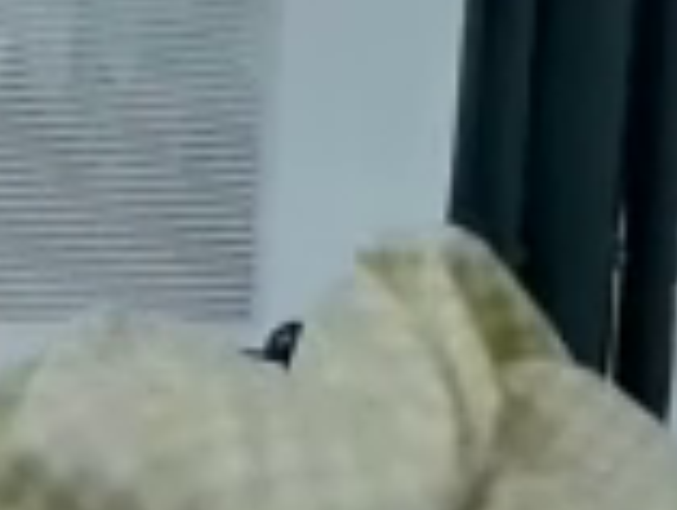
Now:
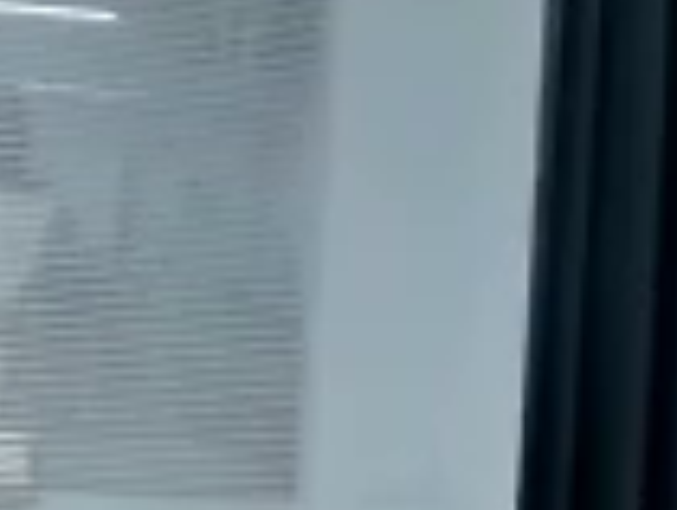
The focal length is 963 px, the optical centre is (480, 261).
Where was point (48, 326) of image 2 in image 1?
[0, 161]
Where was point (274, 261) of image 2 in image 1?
[235, 85]
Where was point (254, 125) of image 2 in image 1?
out of view
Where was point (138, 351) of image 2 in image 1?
[96, 183]
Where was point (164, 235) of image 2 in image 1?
[120, 60]
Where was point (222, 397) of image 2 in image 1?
[180, 228]
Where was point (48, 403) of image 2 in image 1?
[3, 241]
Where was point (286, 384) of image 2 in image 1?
[251, 213]
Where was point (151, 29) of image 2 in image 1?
out of view
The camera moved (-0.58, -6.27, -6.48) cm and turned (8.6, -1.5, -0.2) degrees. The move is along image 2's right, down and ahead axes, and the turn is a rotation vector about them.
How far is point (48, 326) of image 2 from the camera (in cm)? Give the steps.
In image 1: (0, 161)
Lens distortion: too large to triangulate
Estimated depth ≈ 178.9 cm
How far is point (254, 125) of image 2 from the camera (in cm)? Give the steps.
In image 1: out of view, so can't triangulate
Estimated depth ≈ 188.6 cm
